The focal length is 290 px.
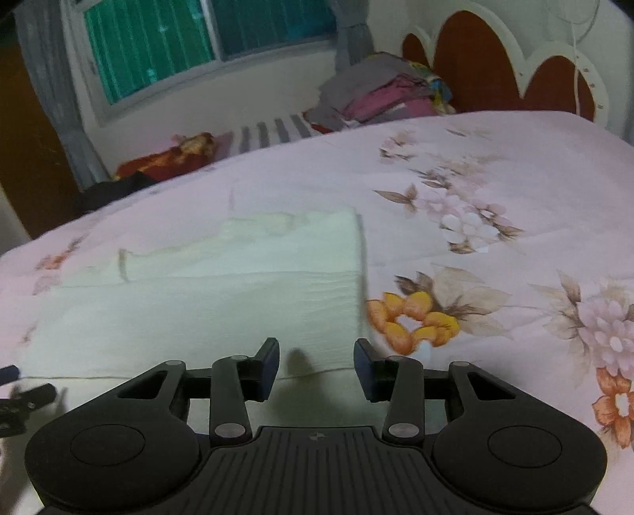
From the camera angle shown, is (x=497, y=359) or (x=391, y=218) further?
(x=391, y=218)

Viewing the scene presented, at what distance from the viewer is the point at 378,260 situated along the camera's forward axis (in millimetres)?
237

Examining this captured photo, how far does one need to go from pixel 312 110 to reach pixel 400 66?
56.4 cm

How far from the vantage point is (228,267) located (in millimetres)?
246

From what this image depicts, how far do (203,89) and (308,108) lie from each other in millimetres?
648

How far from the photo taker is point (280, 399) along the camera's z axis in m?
0.161

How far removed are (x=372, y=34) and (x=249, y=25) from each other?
723 mm

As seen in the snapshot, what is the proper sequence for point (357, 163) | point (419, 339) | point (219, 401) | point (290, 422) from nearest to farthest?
point (219, 401) → point (290, 422) → point (419, 339) → point (357, 163)

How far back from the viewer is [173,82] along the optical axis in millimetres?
1313

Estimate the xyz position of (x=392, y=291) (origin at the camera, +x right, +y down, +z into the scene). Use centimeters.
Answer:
(5.5, 1.4, 21.6)

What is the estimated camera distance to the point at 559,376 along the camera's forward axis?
127 millimetres

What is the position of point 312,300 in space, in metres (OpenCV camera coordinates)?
(-0.004, 0.019, 0.206)

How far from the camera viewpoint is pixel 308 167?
14.73 inches

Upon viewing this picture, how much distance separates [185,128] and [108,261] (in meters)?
1.564

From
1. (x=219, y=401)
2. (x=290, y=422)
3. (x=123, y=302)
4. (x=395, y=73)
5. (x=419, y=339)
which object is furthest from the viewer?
(x=395, y=73)

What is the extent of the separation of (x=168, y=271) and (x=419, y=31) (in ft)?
5.506

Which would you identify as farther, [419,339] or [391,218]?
[391,218]

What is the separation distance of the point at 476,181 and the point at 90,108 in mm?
2056

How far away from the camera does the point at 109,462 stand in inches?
1.45

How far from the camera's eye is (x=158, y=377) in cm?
7.9

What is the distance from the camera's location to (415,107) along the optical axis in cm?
103.4

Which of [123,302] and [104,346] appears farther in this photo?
[123,302]

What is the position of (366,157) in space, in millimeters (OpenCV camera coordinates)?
(64, -157, 376)
